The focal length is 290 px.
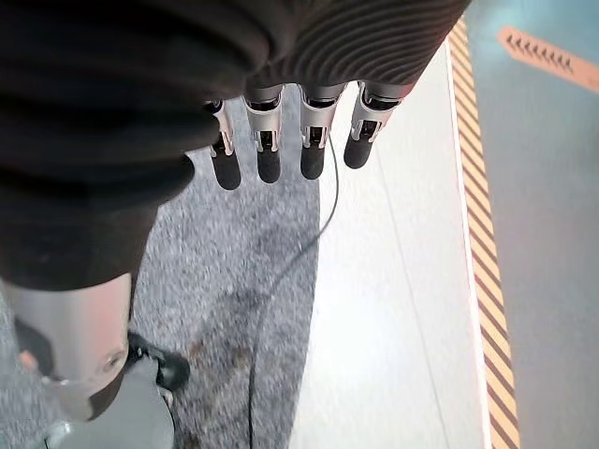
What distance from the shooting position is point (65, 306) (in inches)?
2.01

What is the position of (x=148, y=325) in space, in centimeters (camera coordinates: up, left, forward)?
(-15.0, 24.7, 52.6)

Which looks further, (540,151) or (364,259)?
(540,151)

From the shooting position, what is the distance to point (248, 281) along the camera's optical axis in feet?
1.960

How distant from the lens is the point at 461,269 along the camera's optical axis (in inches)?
30.03

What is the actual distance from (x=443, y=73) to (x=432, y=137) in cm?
30.3

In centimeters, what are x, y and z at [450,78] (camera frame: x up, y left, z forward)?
(55.8, -55.9, 101.7)

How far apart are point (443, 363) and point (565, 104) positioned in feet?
3.885

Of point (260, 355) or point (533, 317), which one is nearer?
point (260, 355)

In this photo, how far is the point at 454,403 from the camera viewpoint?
0.644 m

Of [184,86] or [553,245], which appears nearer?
[184,86]

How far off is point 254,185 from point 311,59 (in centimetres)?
58.5

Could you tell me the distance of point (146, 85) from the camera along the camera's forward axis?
48 millimetres

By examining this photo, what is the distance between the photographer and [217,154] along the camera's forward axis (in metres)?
0.159

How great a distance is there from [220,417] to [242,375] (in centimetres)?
7.5

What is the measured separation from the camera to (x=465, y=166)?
91.6cm

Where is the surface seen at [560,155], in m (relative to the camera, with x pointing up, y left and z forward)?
(0.296, -0.944, 1.022)

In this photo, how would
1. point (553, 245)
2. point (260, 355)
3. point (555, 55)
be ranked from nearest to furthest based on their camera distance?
1. point (260, 355)
2. point (553, 245)
3. point (555, 55)

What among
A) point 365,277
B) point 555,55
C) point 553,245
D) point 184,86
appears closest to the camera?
point 184,86

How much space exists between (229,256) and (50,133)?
1.865 ft

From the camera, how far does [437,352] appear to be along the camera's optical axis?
26.40 inches

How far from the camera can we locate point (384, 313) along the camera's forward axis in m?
0.665

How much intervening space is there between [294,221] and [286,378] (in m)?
0.323
